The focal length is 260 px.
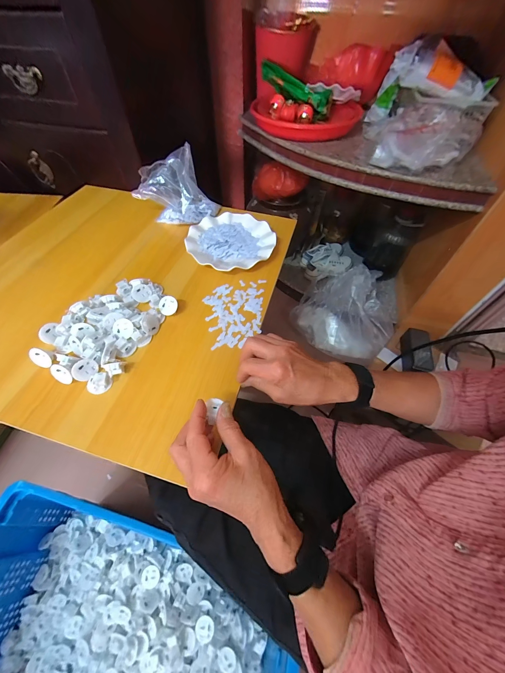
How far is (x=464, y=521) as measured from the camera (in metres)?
0.27

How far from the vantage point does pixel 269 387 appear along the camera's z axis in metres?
0.34

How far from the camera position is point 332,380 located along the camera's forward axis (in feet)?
1.06

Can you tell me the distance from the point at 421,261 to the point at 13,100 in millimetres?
1343

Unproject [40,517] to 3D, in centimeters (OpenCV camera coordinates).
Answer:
(-45.9, 39.2, 55.7)

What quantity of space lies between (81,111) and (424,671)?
0.99 m

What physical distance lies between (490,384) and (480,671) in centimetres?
25.5

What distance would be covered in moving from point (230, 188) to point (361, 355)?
952 millimetres

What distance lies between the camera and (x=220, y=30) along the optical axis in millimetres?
776

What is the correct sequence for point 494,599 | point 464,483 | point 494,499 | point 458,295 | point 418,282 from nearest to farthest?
1. point 494,599
2. point 494,499
3. point 464,483
4. point 458,295
5. point 418,282

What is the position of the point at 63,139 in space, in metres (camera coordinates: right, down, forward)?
(-0.473, -0.492, 0.643)

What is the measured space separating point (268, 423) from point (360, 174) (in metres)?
0.70

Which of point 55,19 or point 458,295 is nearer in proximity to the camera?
point 55,19

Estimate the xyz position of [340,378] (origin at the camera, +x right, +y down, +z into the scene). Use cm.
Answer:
(11.2, 5.4, 32.7)

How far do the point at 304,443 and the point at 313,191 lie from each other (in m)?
1.14

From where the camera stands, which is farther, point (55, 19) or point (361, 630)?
point (55, 19)

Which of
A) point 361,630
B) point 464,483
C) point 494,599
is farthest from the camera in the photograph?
point 464,483

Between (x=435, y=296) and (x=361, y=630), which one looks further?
(x=435, y=296)

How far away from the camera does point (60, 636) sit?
49.4 centimetres

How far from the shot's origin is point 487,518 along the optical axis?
0.820 feet

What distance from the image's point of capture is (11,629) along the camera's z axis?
53.6 centimetres

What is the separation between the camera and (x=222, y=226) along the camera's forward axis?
580 millimetres

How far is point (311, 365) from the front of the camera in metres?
0.33
